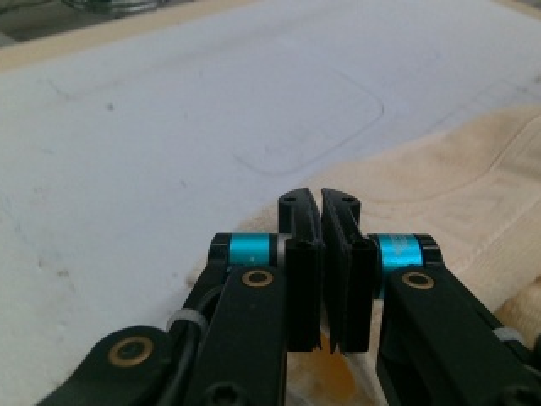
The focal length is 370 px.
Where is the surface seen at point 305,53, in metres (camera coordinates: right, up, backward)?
(0.034, 0.147, -0.359)

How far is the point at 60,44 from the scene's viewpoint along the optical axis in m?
0.346

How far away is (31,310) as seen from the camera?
179 mm

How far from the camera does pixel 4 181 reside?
0.753ft

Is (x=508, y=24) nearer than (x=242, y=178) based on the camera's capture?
No

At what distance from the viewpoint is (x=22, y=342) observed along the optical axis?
0.555 feet

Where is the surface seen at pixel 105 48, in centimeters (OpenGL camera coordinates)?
(-15.1, 14.2, -34.0)

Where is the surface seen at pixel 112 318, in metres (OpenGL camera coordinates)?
(-0.076, -0.056, -0.179)

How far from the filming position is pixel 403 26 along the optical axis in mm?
418

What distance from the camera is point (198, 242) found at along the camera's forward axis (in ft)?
0.691

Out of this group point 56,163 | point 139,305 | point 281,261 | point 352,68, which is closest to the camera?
point 281,261

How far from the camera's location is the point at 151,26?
1.235ft

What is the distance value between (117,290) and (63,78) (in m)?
0.208

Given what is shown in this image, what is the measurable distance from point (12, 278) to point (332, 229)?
0.178 m

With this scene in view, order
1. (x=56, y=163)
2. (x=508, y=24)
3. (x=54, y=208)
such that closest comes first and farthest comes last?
1. (x=54, y=208)
2. (x=56, y=163)
3. (x=508, y=24)

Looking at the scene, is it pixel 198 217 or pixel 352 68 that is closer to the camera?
pixel 198 217

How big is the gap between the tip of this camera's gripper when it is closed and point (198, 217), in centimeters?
12.2

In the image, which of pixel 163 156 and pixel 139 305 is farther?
pixel 163 156

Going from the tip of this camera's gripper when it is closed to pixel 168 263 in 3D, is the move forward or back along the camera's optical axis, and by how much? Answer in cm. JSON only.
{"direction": "forward", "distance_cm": 8.8}

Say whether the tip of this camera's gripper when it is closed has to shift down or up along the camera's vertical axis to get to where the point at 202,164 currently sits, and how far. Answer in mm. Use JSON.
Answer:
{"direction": "up", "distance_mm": 33}

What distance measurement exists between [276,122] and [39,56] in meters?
0.223

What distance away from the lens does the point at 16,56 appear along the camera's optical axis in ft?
1.071

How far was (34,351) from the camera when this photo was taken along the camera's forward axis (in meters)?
0.167

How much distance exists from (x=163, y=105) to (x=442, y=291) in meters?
0.267

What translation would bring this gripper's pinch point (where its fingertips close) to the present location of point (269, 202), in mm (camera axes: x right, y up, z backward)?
(-13, 8, -120)

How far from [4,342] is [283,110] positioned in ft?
0.750

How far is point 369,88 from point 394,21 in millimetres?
158
